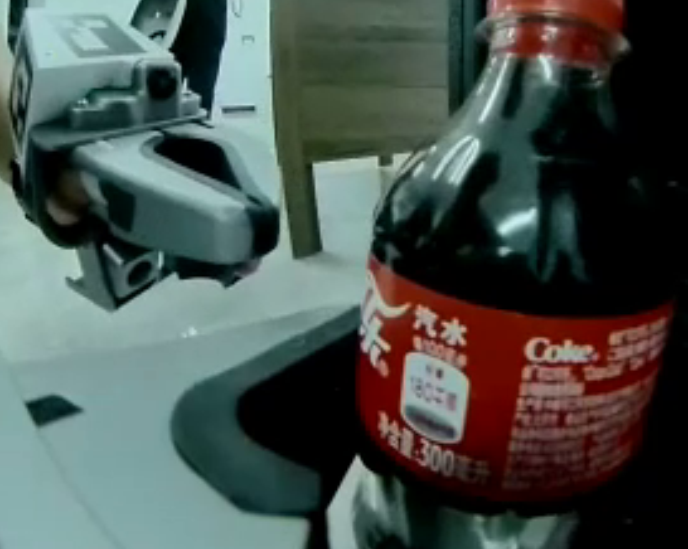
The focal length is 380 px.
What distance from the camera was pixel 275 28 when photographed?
2.125ft

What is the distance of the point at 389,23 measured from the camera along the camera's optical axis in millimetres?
667

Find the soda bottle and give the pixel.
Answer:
(517, 338)

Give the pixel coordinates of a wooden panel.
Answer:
(354,54)

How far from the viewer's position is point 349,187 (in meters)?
1.276

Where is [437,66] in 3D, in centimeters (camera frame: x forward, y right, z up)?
(72.0, 17.3, 43.3)

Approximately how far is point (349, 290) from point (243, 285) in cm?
19.9

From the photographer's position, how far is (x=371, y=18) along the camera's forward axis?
25.93 inches

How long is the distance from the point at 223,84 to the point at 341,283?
5.468m

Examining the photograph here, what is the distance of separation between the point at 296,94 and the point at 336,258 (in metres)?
0.329

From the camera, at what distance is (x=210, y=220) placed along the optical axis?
157mm

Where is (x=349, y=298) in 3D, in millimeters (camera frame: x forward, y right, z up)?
(678, 8, -39)

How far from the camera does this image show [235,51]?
5.040 m

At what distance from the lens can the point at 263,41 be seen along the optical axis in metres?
5.002

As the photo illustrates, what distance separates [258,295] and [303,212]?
7.60 inches

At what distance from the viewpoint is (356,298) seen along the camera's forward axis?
2.202 feet
